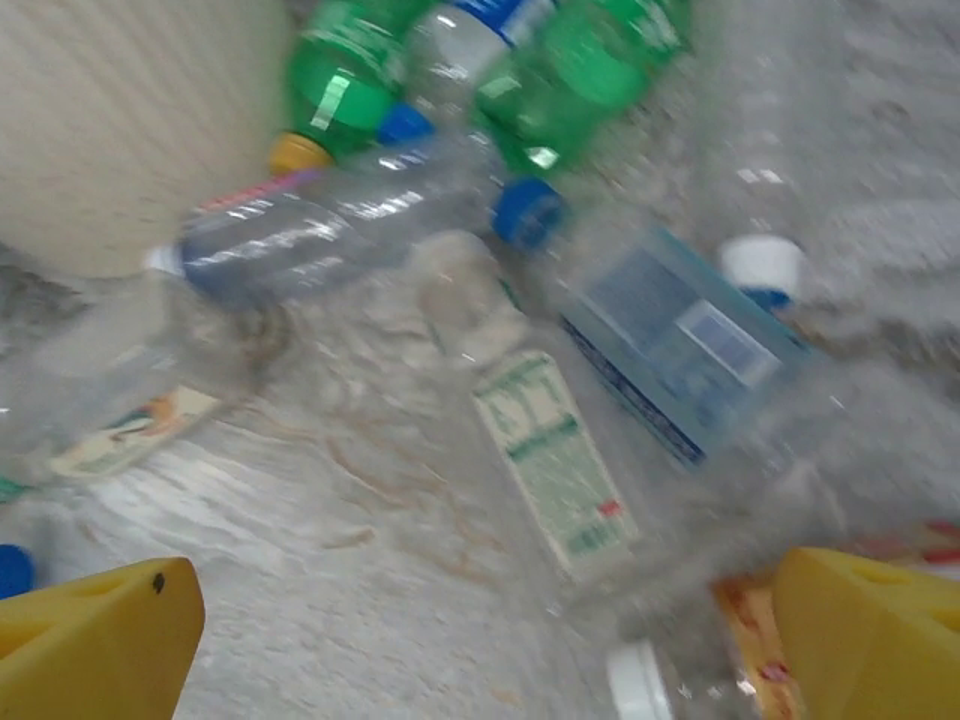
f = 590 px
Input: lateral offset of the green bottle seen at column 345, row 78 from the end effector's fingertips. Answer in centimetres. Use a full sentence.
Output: Lining my fingers up with the green bottle seen at column 345, row 78 takes a sideways move of 7.0 cm left.
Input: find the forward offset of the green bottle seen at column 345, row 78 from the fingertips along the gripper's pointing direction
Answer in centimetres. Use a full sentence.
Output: Depth-wise, along the approach, the green bottle seen at column 345, row 78 lies in front of the fingers by 26.4 cm.
